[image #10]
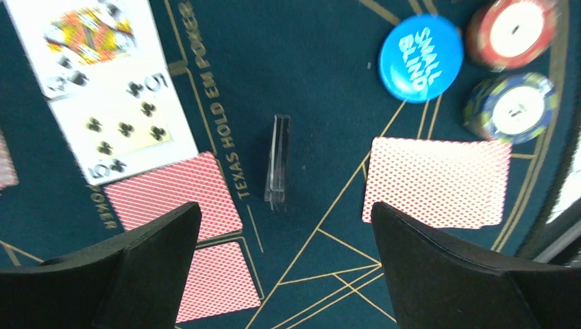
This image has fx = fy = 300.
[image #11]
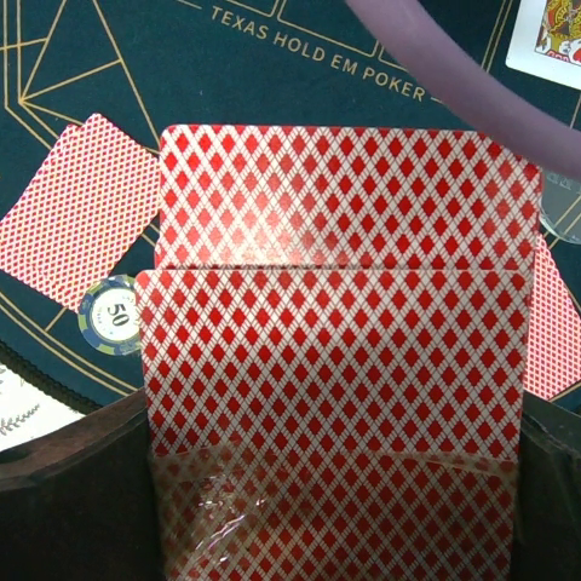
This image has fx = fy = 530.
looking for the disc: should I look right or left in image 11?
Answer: left
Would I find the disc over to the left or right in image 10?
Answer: right
